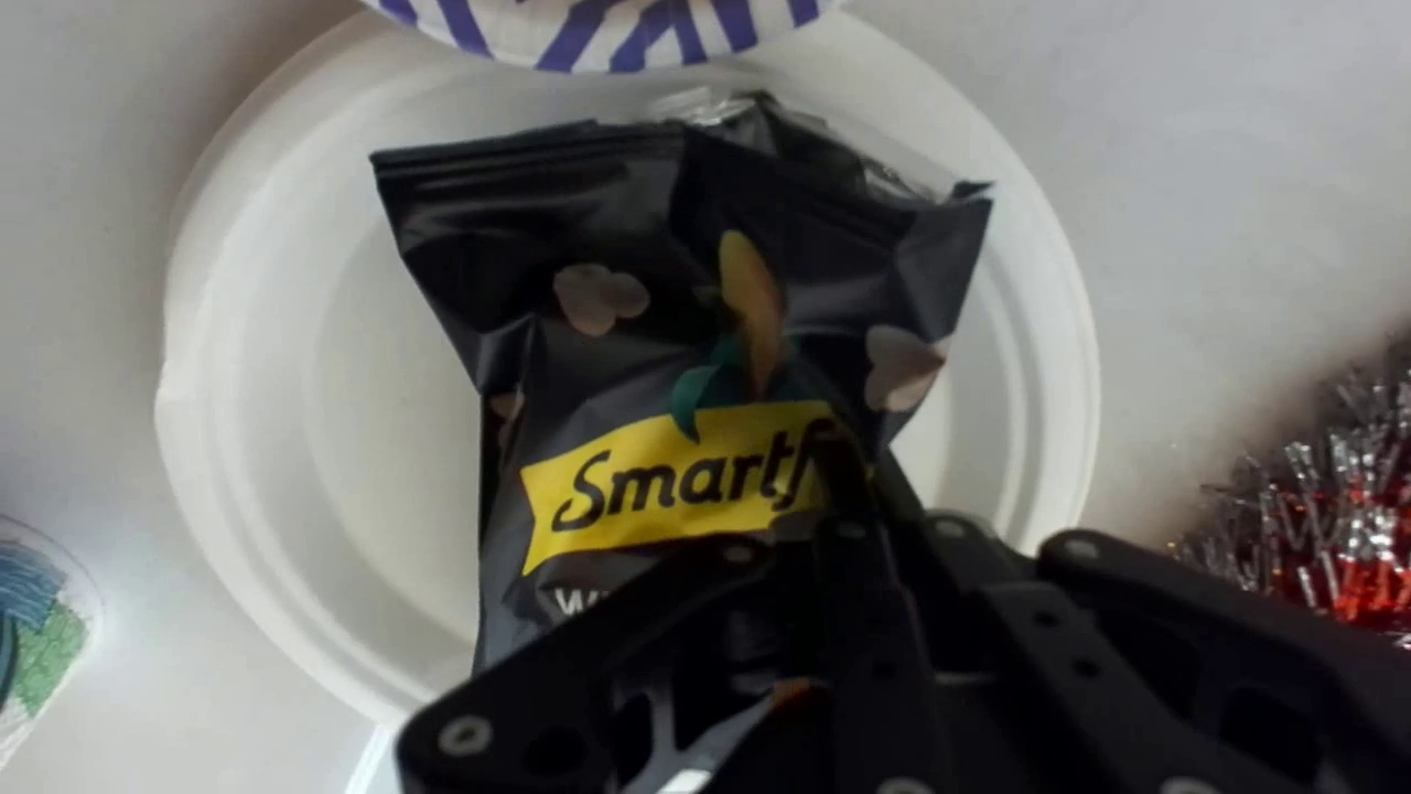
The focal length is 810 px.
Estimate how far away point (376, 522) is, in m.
0.228
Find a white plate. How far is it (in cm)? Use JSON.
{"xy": [315, 398], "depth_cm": 20.7}
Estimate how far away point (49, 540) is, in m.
0.232
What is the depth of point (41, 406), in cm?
21.1
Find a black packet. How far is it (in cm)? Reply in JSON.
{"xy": [556, 222], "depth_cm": 13.8}
